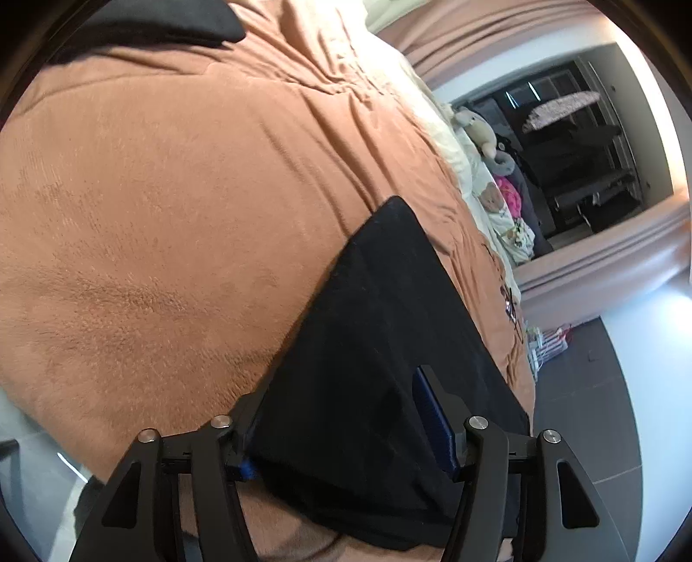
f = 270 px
Relative to point <200, 433>, point <544, 374> is further back by 143.6cm.
Along the camera's viewing axis, point <131, 329> is 7.5cm out.
Of point <263, 76> and point <150, 429>, the lower depth value goes to point <150, 429>.
Between point <525, 266> and point <421, 149>, the object deeper in the scene is point <525, 266>.
As the crow flies, point <263, 76> to point <421, 149> is 49.4cm.
A string stretched from point <200, 433> to point <150, 429> would measure 2.0cm.
